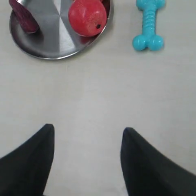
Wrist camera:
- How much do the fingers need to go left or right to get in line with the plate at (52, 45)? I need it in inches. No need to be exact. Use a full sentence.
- The left/right gap between the gripper fingers and the plate at (52, 45) measures 3 in to the left.
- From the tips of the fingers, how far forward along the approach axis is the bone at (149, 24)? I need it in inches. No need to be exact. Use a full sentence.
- Counting only the direction the gripper points, the bone at (149, 24) is ahead of the jaw tips by 13 in.
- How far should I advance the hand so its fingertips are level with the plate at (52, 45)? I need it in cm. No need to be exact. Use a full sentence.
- The approach depth from the fingertips to the plate at (52, 45) is about 39 cm.
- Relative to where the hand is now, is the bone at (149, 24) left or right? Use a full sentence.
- From the hand's current position, the bone at (149, 24) is to the right.
